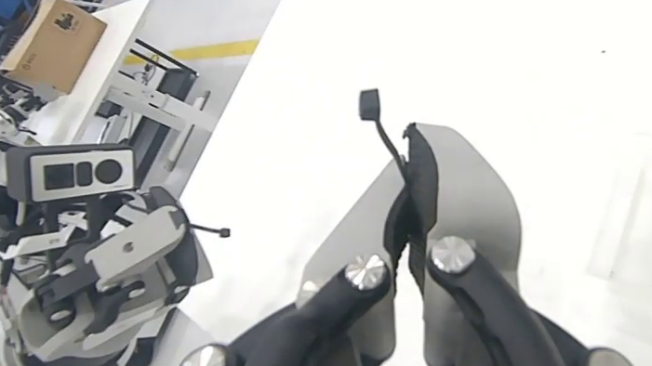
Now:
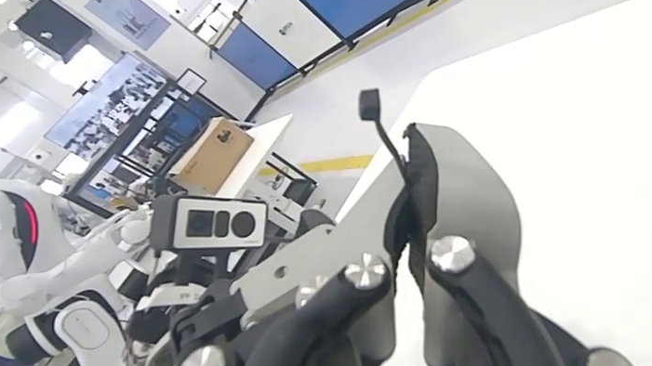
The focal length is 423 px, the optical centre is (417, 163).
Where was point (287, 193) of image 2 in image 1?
[163, 86]
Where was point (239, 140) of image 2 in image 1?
[87, 26]
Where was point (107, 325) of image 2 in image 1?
out of view
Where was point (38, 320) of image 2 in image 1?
out of view
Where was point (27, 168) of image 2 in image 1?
out of view
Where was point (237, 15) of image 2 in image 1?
out of view
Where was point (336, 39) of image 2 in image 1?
out of view
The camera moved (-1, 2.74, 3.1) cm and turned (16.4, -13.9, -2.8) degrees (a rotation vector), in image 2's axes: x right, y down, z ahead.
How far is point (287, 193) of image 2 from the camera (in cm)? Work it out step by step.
In image 1: (163, 86)
Lens distortion: small
Without the rotation = (163, 86) rotated by (-16.4, 13.9, 2.8) degrees = (290, 202)
Disparity in y = 202 - 193 = 9 px, too small to triangulate
Estimated depth ≈ 254.2 cm
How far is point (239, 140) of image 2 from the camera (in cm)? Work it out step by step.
In image 1: (87, 26)
Lens distortion: too large to triangulate
Estimated depth ≈ 168.3 cm
